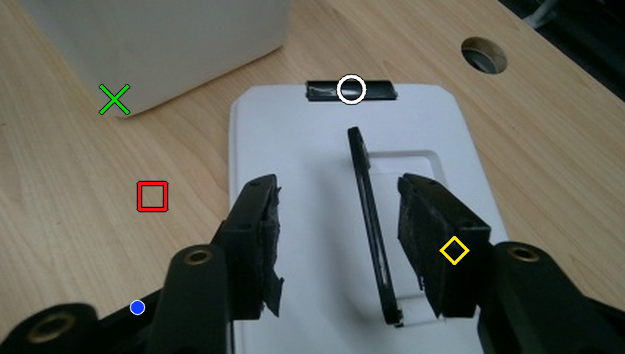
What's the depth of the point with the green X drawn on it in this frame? About 20.8cm.
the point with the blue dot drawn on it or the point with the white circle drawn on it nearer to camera That would be the point with the blue dot drawn on it.
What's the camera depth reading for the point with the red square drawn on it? It's roughly 21.4cm from the lens.
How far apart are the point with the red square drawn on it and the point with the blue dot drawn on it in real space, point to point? It's about 16.7cm.
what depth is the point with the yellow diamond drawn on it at It's 7.3cm away.
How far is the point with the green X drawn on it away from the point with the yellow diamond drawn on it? Roughly 22.1cm in a straight line.
